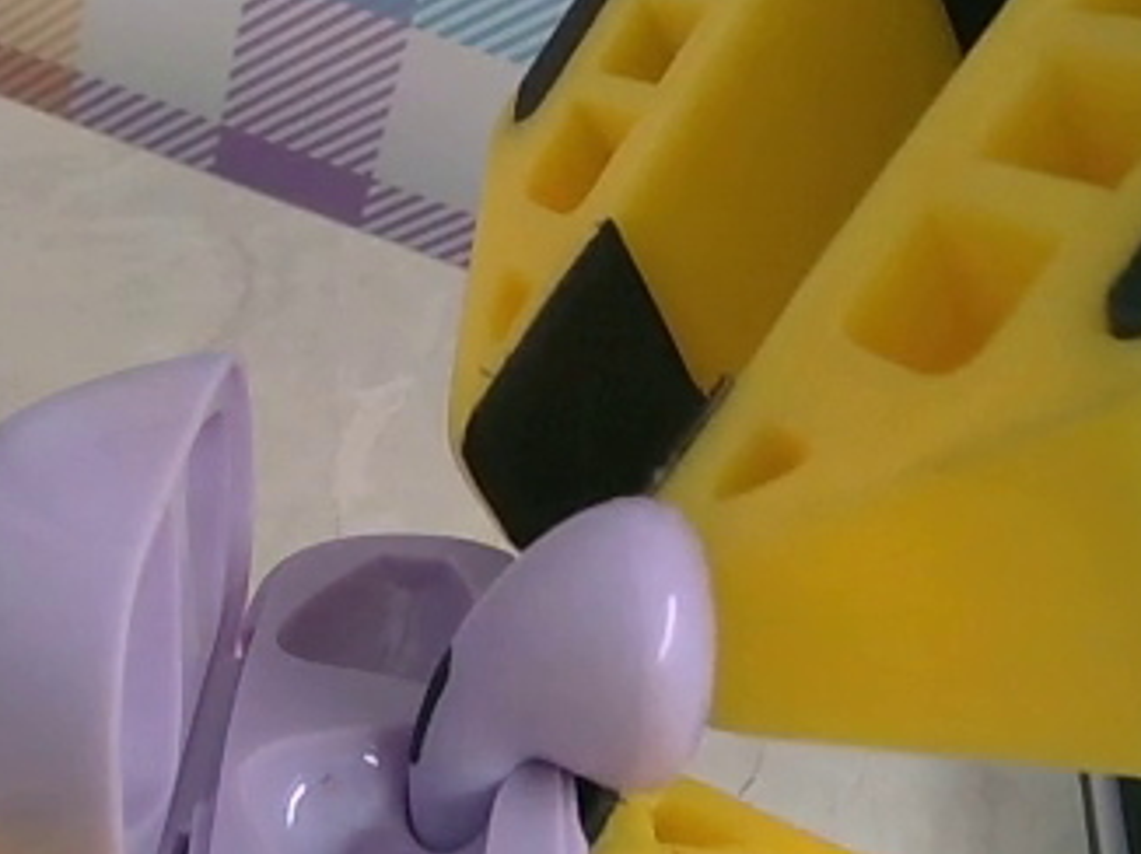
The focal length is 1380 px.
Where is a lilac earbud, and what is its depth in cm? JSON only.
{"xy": [579, 666], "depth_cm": 6.6}
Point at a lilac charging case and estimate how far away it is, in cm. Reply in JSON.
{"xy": [110, 719], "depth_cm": 6.1}
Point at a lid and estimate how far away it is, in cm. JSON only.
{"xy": [64, 589], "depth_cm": 6.4}
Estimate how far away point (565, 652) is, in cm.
6.7
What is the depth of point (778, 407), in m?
0.082
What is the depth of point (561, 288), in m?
0.104
